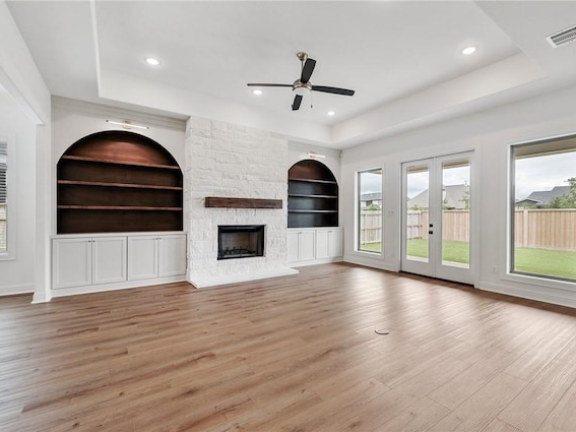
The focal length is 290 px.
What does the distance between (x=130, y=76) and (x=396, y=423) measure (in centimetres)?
556

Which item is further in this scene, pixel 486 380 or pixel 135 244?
pixel 135 244

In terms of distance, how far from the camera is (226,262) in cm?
564

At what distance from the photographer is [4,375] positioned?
7.53 ft

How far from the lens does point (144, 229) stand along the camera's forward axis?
5.33 m

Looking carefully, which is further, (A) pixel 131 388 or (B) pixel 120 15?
(B) pixel 120 15

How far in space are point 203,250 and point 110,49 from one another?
333 cm

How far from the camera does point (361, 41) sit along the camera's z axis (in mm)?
3555

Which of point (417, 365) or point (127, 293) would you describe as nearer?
point (417, 365)

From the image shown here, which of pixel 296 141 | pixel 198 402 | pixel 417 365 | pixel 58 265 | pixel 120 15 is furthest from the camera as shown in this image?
pixel 296 141

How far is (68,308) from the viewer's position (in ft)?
12.7

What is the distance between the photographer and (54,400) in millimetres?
1972

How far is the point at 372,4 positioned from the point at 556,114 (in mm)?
3182

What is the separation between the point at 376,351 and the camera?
2577 millimetres

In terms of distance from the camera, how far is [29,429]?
1714mm

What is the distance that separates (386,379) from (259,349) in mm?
1138

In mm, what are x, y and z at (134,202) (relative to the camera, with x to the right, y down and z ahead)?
(-2766, -238, 5284)

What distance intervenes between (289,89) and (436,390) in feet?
15.4

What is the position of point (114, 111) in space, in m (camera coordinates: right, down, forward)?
(-2.92, -1.77, 4.94)

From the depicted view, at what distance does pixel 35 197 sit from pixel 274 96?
422cm

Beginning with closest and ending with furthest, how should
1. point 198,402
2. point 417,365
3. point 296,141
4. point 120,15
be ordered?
point 198,402, point 417,365, point 120,15, point 296,141

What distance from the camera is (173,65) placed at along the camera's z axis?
428 cm

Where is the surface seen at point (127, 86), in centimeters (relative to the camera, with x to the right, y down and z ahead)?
(-254, -205, 465)
